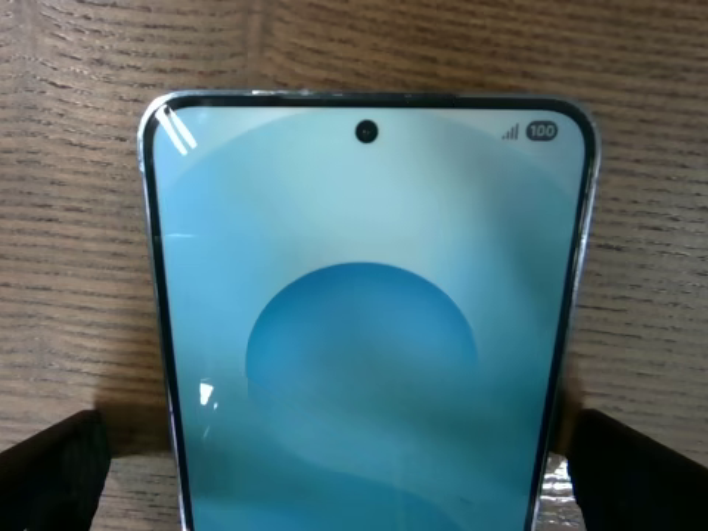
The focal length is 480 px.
Estimate the distance that separates the surface at column 34, row 226 and the surface at column 282, row 115. No need to be exact. Reply in plain English.
Answer: Estimated: 5cm.
How far away from the viewer does the surface at column 282, row 115 sit? No need to be exact. Reply in plain English.
Answer: 7cm.
How much distance separates the camera from the surface at column 627, row 123? No need to be exact. Reply in plain English.
Answer: About 8cm.
